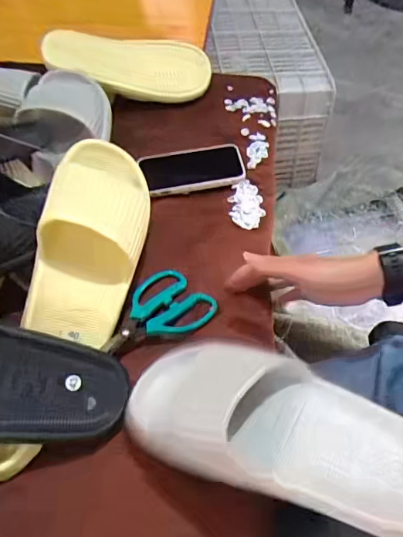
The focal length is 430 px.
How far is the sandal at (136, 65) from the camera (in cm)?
69.2
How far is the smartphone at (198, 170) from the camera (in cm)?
61.9
